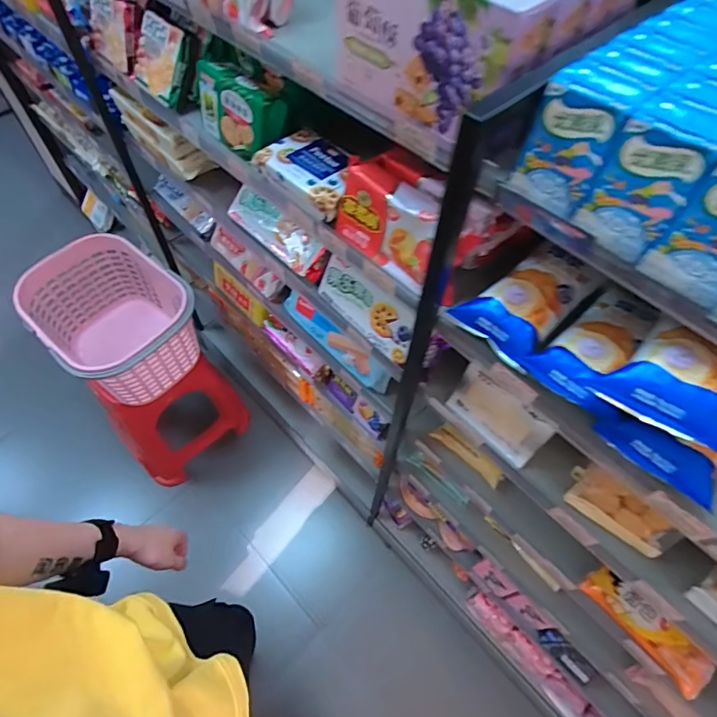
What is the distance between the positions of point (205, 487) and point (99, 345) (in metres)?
0.64

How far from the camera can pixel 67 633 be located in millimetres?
346

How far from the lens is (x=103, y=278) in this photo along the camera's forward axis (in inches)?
47.90

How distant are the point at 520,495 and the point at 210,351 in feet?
4.01

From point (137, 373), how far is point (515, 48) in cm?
99.9

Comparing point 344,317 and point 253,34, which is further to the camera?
point 344,317

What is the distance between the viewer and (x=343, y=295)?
2.534ft

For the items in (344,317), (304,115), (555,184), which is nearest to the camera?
(555,184)

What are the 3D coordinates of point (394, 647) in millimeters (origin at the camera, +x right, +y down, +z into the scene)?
(111, 898, 1500)

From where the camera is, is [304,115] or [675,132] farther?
[304,115]

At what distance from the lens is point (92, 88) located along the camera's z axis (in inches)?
38.75

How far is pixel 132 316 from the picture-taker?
1309mm

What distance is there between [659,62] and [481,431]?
0.47m

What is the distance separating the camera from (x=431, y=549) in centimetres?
133.9

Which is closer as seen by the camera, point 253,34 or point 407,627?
point 253,34

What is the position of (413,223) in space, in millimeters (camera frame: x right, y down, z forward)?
(64, -159, 551)

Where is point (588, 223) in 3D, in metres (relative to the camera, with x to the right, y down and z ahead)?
(0.198, -0.116, 0.411)

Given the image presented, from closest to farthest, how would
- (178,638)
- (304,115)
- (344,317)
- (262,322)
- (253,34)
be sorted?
(178,638)
(253,34)
(304,115)
(344,317)
(262,322)

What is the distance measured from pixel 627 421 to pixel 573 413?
0.171 feet

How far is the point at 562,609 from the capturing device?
903 mm

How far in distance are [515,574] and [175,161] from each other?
105.0 cm

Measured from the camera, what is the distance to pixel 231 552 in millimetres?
1523

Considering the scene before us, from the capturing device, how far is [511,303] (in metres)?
0.53
